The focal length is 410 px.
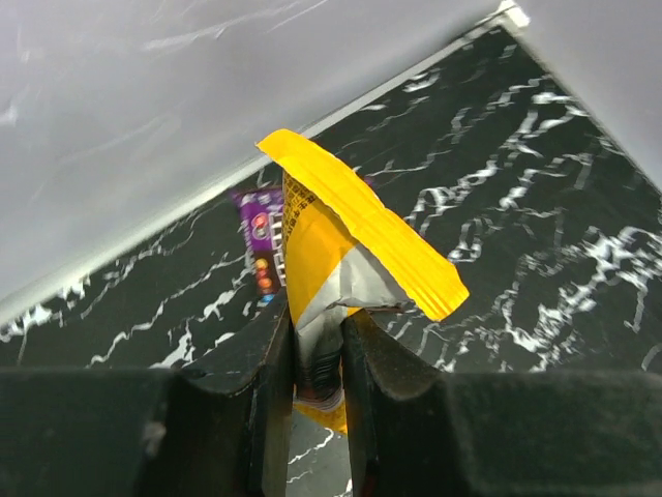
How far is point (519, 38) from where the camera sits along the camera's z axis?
421 mm

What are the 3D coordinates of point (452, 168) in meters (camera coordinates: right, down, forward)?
(0.119, -0.076, 0.373)

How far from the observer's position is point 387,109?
0.384 metres

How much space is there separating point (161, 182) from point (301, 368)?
0.894ft

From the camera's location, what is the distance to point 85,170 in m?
0.271

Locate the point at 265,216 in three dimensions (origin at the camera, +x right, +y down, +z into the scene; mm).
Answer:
(-47, -28, 328)

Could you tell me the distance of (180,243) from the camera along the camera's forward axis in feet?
1.097

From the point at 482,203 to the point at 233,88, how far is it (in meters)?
0.235

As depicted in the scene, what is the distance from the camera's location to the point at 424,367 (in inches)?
3.23

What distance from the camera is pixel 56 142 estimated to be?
238 millimetres

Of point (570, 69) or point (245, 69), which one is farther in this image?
point (570, 69)

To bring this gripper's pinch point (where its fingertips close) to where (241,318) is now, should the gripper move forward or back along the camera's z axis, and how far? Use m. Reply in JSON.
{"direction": "forward", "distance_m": 0.174}

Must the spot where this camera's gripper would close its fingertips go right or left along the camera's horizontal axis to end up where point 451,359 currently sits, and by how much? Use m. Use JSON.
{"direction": "right", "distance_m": 0.106}

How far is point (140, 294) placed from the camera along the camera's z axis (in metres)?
0.321

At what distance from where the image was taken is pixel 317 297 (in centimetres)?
9.4

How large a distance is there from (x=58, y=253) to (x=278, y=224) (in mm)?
172

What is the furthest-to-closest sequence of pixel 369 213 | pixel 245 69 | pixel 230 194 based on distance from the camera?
pixel 230 194, pixel 245 69, pixel 369 213

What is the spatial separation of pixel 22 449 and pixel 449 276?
0.259 feet

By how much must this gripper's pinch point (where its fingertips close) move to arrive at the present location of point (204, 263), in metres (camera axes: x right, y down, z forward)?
(-0.096, -0.009, 0.182)

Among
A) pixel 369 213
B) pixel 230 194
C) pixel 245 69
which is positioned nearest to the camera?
pixel 369 213

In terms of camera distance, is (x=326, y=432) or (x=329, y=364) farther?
(x=326, y=432)

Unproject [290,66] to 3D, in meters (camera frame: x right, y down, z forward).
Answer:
(-0.026, -0.142, 0.310)

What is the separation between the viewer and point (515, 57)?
1.357 ft

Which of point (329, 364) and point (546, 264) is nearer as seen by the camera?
point (329, 364)

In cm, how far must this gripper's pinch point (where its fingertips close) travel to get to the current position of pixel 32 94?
18.5

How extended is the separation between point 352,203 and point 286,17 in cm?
22.3

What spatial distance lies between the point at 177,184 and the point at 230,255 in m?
0.074
